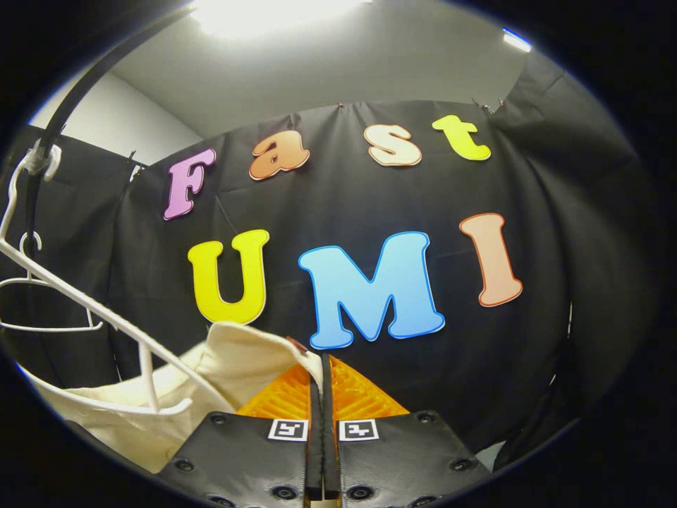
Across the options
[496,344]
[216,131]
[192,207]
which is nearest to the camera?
[496,344]

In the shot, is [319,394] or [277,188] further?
[277,188]

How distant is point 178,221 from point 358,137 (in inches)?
28.86

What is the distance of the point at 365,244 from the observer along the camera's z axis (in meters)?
0.585

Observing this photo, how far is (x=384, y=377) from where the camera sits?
514mm

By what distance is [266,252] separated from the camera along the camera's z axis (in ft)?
2.010

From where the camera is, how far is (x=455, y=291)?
0.532 metres

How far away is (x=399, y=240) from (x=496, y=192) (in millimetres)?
404

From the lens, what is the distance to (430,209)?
1.934 ft

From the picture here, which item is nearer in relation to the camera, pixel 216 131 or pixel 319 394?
pixel 319 394

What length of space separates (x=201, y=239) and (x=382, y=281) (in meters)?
0.586

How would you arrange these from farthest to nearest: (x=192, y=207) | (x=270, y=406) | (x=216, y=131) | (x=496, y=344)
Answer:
(x=216, y=131) → (x=192, y=207) → (x=496, y=344) → (x=270, y=406)

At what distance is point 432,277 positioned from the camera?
54.6 cm

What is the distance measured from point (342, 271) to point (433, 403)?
1.745 ft

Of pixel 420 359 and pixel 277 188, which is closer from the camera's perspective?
pixel 420 359

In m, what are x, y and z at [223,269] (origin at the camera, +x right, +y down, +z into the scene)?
(-0.345, 0.051, 0.616)

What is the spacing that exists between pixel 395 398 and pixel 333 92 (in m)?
2.556

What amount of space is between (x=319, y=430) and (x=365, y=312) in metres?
0.495

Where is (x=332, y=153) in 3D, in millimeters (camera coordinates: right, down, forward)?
(-14, -370, 671)

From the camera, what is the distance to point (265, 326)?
0.566 m

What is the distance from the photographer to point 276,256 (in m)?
0.606

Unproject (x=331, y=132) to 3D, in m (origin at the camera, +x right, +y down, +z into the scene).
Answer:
(-0.016, -0.491, 0.699)

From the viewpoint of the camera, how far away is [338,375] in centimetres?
11.1
